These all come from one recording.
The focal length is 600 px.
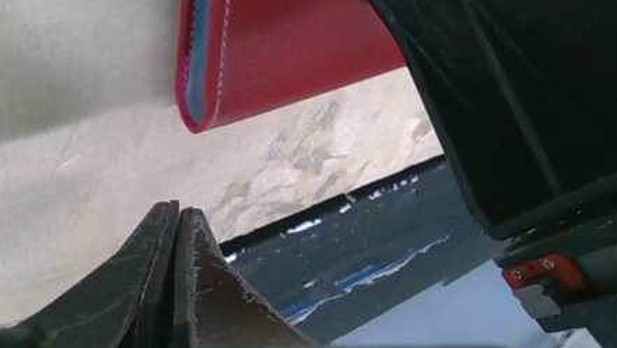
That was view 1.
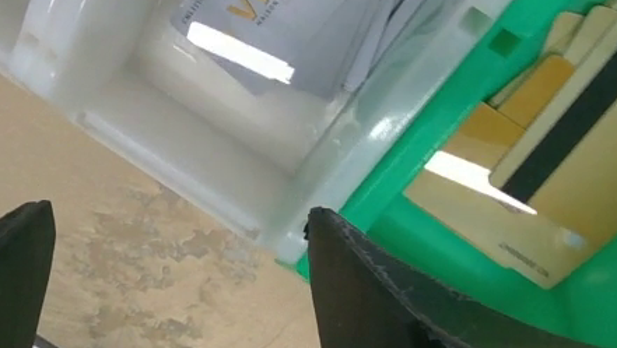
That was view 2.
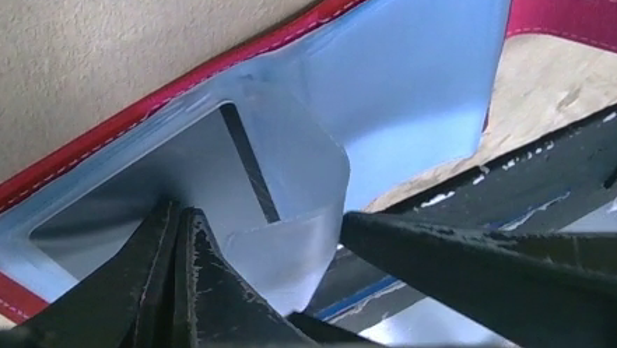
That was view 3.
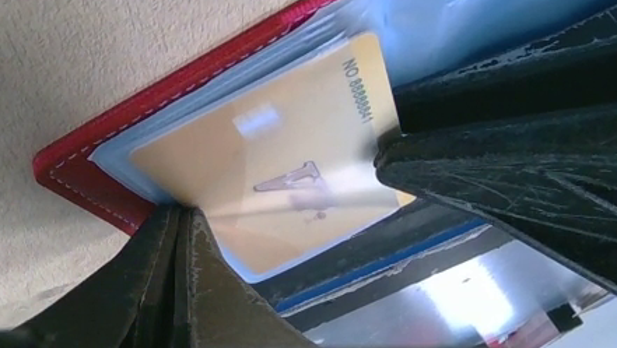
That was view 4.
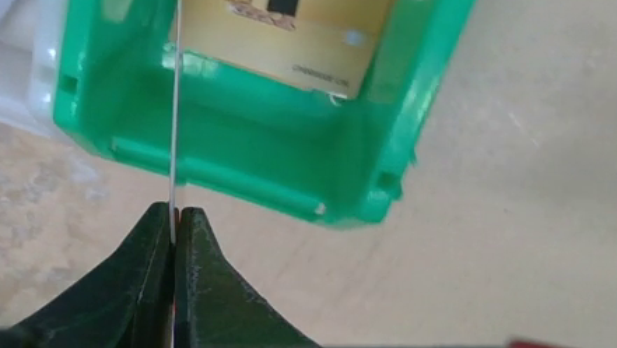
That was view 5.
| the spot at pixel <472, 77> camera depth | 10.6 in |
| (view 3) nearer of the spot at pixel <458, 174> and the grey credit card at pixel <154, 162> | The grey credit card at pixel <154, 162> |
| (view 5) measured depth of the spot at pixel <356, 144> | 9.6 in |
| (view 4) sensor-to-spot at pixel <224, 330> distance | 3.0 in |
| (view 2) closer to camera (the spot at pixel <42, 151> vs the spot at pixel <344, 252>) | The spot at pixel <344, 252> |
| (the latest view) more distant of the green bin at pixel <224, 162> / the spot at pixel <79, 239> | The spot at pixel <79, 239> |
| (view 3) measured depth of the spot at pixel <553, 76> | 9.8 in |
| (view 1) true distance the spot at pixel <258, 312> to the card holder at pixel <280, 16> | 3.6 in |
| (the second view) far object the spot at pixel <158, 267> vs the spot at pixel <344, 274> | The spot at pixel <158, 267> |
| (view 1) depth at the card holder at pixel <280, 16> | 6.1 in |
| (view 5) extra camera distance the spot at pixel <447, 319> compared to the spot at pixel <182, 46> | 2.9 in |
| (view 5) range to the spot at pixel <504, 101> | 10.7 in |
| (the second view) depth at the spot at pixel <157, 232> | 13.2 in |
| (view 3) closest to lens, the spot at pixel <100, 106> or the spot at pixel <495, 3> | The spot at pixel <100, 106> |
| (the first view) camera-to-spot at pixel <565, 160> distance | 5.1 in |
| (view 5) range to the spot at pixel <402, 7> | 8.8 in |
